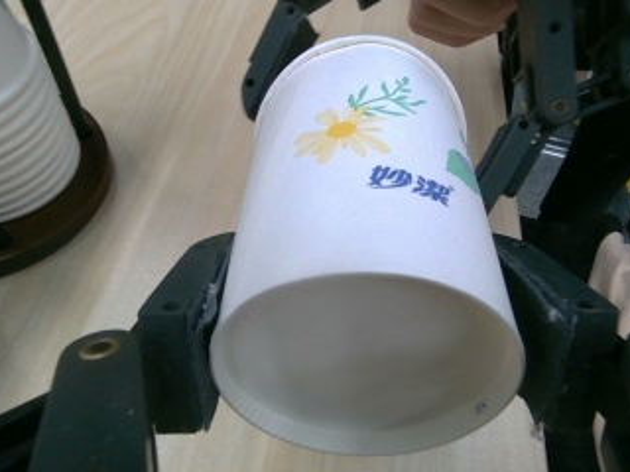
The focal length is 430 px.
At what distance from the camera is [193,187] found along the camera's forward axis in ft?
0.69

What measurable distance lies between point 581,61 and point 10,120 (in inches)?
7.54

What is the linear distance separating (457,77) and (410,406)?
280 millimetres

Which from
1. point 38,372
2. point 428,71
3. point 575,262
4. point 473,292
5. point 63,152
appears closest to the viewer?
point 473,292

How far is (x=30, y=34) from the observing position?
15.7 centimetres

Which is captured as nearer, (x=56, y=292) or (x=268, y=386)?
(x=268, y=386)

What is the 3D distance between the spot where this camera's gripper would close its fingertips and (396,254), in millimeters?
59

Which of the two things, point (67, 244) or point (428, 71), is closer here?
point (428, 71)

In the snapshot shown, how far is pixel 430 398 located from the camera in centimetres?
7.1

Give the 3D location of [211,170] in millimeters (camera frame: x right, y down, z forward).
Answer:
(-53, -34, 220)

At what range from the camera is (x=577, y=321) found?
60 millimetres

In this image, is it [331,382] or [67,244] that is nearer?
[331,382]

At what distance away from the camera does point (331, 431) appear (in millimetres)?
79

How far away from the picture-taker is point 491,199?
0.13 meters

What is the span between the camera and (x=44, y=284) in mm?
173

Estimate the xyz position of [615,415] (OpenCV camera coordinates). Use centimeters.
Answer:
(4.5, 2.7, 6.3)

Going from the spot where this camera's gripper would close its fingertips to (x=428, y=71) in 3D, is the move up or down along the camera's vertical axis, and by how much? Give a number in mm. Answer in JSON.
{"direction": "up", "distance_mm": 46}

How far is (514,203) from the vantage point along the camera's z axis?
0.790ft

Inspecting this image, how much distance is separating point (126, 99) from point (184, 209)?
0.08 m

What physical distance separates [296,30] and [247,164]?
0.09 m

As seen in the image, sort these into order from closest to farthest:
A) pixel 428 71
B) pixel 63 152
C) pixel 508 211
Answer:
pixel 428 71, pixel 63 152, pixel 508 211

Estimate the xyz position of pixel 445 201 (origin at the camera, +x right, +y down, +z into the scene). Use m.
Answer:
(0.020, -0.005, 0.066)

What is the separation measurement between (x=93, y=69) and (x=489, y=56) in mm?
274

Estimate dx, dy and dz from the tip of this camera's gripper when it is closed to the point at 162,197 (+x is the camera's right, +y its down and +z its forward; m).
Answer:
(-0.083, -0.026, 0.092)

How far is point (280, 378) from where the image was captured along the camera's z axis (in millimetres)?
71

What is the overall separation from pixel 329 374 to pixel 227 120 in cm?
20.0

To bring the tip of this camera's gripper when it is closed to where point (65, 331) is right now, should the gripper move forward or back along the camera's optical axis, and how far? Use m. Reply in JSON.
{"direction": "forward", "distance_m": 0.051}
